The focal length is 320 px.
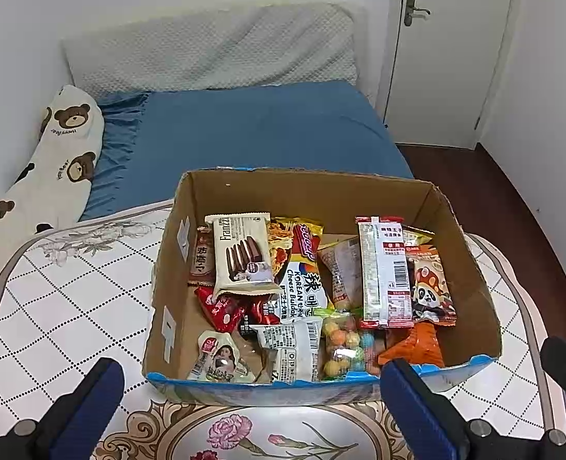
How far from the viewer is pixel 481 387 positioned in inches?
12.70

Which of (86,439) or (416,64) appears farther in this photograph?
(416,64)

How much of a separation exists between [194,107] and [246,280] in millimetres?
1273

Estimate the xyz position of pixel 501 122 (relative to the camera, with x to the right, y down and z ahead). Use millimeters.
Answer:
(1552, -803, 1771)

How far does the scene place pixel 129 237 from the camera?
42.5 centimetres

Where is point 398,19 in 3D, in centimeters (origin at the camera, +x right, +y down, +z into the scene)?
(65.9, -118.0, 140.1)

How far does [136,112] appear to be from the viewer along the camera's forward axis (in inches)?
53.11

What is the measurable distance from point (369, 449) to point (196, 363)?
215mm

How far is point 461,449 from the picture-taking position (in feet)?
0.186

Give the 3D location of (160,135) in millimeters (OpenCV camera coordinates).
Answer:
(-502, -407, 1226)

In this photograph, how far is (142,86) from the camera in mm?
1458

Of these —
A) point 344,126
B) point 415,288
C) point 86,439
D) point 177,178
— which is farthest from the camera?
point 344,126

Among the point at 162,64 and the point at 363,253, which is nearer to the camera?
the point at 363,253

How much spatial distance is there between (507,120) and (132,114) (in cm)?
230.4

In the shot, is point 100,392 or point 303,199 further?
point 303,199

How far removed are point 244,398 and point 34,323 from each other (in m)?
0.293

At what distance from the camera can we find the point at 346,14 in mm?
1339

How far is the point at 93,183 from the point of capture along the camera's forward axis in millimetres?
1048

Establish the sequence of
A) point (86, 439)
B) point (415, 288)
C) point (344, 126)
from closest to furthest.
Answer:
point (86, 439) < point (415, 288) < point (344, 126)

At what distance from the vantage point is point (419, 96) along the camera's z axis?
1790 millimetres

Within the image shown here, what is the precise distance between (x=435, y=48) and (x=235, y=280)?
1.939m

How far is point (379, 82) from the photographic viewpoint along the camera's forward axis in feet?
5.611

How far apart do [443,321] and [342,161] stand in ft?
2.825
